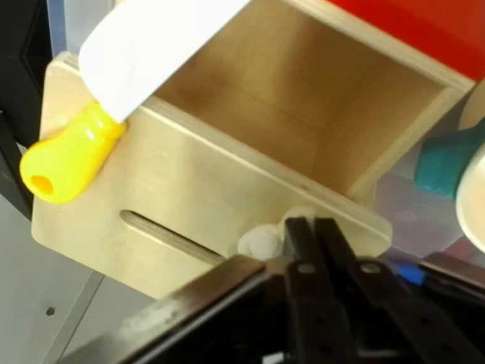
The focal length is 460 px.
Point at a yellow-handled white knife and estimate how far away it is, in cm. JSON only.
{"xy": [159, 45], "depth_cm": 14.1}
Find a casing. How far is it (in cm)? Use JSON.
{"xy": [191, 180], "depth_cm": 19.1}
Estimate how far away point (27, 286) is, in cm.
125.1
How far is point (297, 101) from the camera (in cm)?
26.7
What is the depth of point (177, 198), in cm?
20.2
